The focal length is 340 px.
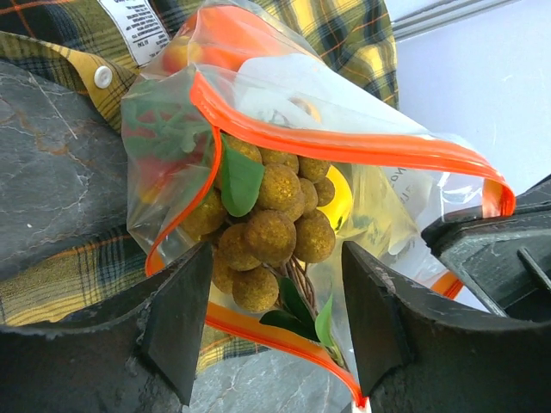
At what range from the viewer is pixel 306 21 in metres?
0.472

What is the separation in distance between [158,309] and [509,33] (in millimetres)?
813

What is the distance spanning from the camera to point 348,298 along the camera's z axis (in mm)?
136

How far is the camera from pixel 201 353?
0.823 feet

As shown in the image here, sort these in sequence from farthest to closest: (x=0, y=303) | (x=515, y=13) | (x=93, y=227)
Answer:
(x=515, y=13)
(x=93, y=227)
(x=0, y=303)

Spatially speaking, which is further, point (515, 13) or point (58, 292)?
point (515, 13)

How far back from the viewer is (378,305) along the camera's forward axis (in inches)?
3.73

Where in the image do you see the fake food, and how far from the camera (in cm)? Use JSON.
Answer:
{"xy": [270, 228], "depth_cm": 13.3}

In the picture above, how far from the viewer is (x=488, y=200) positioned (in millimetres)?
116

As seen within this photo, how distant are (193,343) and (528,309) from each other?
0.145 m

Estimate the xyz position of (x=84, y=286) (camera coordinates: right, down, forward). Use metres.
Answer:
(-0.110, 0.045, 0.186)

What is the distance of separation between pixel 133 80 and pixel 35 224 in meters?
0.104

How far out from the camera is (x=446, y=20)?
69.5 centimetres

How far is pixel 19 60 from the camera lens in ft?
0.568

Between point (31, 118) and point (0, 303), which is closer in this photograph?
point (0, 303)

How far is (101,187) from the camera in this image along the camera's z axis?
0.684 ft

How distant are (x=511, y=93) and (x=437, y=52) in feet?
0.566

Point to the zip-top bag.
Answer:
(362, 111)

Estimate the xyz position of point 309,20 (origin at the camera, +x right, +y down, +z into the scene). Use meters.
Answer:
(0.041, -0.264, 0.475)
